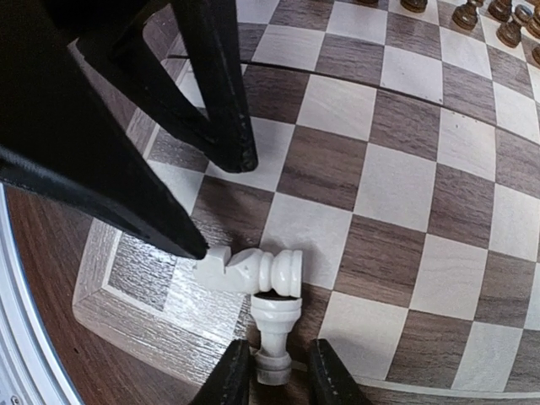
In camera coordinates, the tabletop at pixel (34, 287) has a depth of 141 mm.
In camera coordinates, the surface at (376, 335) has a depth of 93 mm.
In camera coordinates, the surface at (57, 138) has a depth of 32 mm.
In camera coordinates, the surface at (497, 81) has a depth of 110 mm.
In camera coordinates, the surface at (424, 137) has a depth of 108 mm.
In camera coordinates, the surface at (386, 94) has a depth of 114 mm.
